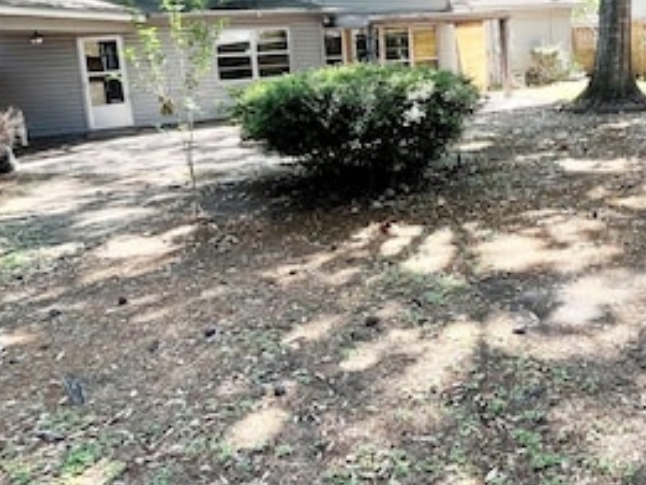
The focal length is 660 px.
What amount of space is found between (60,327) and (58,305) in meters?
0.43

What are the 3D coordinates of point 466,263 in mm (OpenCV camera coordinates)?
(1061, 145, 4816)

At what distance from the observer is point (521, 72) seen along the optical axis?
768 inches

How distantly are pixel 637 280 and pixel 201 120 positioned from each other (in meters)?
13.0

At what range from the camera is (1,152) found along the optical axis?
1041 cm

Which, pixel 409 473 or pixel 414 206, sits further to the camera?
pixel 414 206

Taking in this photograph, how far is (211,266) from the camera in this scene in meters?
5.57

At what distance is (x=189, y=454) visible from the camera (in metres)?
3.19

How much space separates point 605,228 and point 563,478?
3033 mm

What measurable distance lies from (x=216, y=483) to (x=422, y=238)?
2.93 metres

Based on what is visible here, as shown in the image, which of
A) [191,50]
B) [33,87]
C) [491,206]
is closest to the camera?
[491,206]

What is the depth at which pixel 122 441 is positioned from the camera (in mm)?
3385

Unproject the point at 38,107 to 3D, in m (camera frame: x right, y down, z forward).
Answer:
(-5.61, -2.99, 15.38)

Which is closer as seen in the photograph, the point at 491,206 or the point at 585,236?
the point at 585,236

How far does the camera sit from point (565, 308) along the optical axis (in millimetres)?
3879

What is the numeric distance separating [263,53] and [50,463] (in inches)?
526

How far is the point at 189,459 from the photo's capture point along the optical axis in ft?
10.3

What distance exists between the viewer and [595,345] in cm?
340

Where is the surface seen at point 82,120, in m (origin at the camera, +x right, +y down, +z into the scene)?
(-4.79, -2.76, 15.44)

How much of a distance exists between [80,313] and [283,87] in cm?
252

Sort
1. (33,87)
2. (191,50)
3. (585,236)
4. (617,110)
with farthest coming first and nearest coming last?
(33,87) → (617,110) → (191,50) → (585,236)

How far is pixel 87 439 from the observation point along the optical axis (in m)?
3.45

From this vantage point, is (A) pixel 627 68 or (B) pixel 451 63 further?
(B) pixel 451 63
